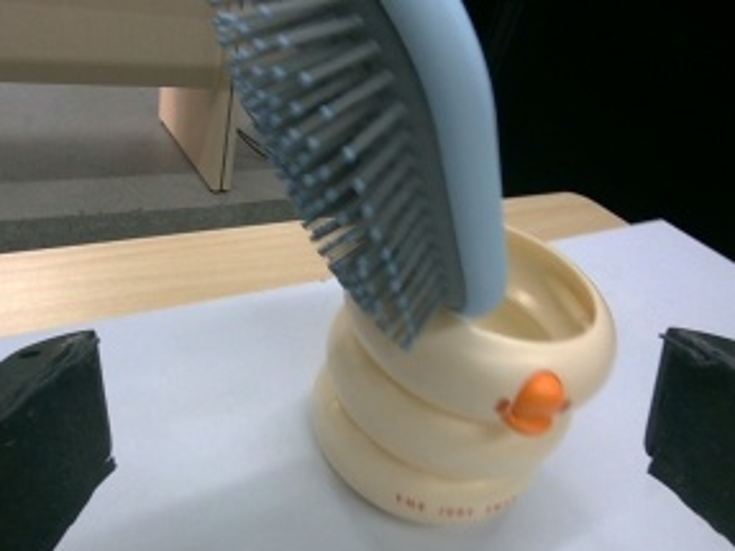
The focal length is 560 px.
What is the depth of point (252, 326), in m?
0.304
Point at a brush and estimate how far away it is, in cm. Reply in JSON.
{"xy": [362, 80], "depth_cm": 10.6}
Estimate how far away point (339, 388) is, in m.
0.217
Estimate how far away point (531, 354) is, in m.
0.173
